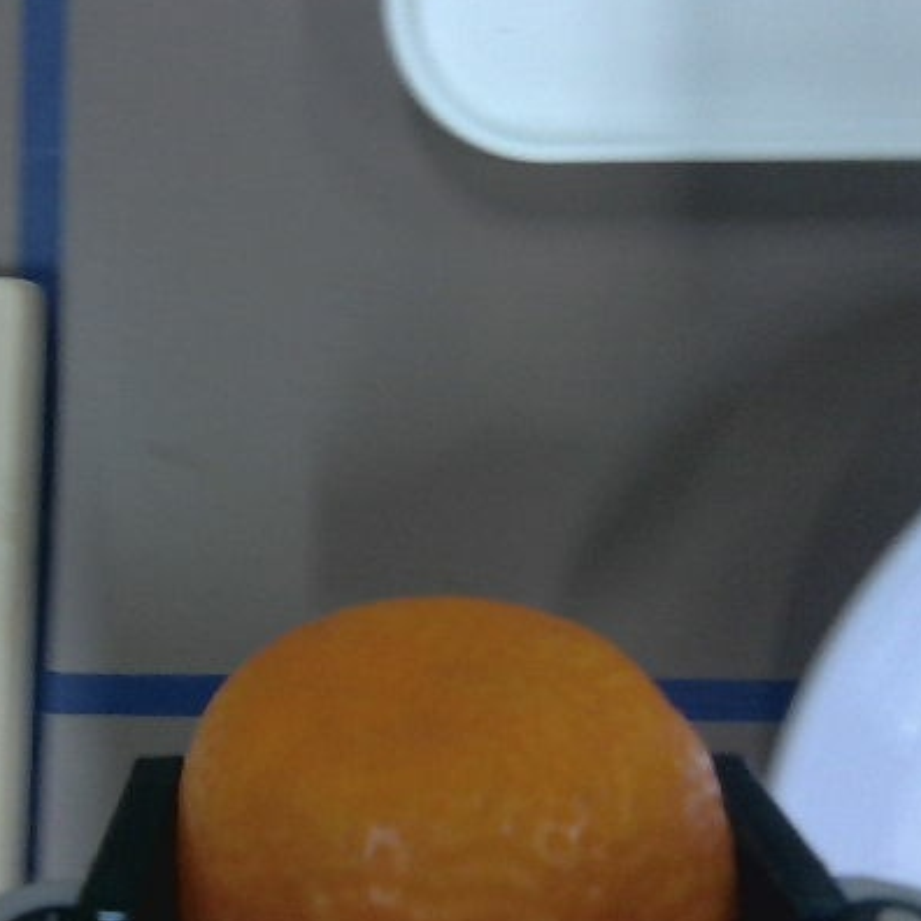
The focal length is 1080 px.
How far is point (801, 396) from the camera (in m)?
0.243
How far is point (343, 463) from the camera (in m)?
0.244
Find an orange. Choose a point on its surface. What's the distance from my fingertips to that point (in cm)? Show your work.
Where the fingertips would meet: pixel (429, 807), depth ≈ 16.0 cm
Orange: pixel (436, 787), depth ≈ 11.9 cm
Forward = object depth − fingertip depth = 11.9 − 16.0 = -4.1 cm
Right of the fingertips ≈ -0.2 cm
Down from the fingertips ≈ -1.7 cm
Distance = √(forward² + right² + down²) = √((-4.1)² + (-0.2)² + (-1.7)²) = 4.4 cm
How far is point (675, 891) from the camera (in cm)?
12.2
